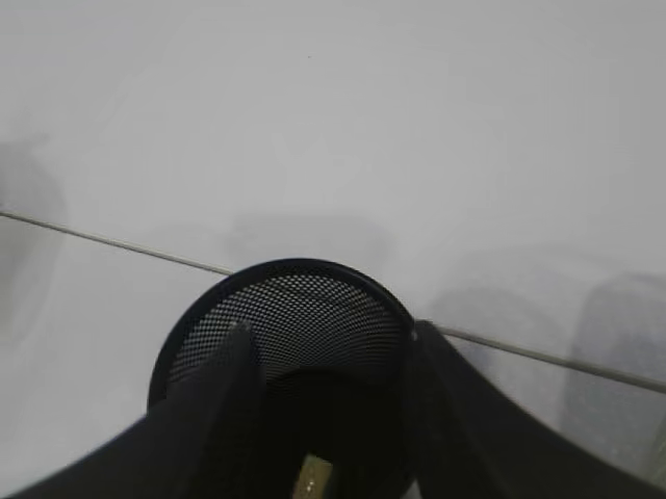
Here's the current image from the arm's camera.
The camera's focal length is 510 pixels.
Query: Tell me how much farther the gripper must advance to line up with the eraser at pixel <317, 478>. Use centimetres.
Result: ~4.8 centimetres
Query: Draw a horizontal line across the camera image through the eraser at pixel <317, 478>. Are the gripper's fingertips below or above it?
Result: above
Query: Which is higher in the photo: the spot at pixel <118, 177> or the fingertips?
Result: the spot at pixel <118, 177>
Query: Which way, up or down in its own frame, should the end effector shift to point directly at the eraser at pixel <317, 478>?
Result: down
